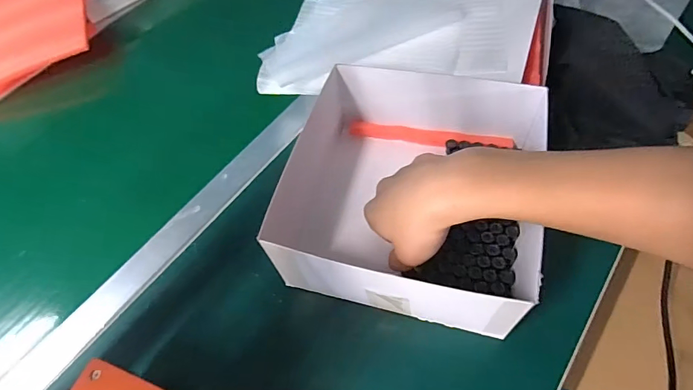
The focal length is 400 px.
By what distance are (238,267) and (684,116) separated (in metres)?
0.460

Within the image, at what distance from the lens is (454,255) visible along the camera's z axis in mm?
352

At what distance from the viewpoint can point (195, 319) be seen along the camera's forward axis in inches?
14.99

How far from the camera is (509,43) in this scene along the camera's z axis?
0.403 metres

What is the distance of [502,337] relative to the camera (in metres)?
0.331

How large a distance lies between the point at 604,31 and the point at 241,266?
1.380ft

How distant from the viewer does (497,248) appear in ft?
1.155

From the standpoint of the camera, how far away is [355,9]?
464mm

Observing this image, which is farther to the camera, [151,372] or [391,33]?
[391,33]

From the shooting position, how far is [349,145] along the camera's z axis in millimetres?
464

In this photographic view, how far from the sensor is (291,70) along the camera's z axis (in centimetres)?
42.7

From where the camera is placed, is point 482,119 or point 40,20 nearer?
point 482,119

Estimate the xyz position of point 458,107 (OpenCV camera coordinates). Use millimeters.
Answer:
(112, -88, 404)

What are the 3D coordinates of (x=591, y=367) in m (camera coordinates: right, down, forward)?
(0.260, 0.183, 0.428)

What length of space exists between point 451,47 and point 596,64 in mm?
138

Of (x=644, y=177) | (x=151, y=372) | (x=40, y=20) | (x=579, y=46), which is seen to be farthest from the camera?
(x=40, y=20)

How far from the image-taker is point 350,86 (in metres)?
0.416

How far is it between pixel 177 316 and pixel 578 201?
348 millimetres

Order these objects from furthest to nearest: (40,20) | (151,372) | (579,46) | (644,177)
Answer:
(40,20) > (579,46) > (151,372) > (644,177)

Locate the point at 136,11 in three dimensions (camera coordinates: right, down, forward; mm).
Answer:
(-365, -320, 702)

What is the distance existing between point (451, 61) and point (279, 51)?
0.616 ft

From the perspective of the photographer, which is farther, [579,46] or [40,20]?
[40,20]

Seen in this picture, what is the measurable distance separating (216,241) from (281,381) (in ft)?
0.508
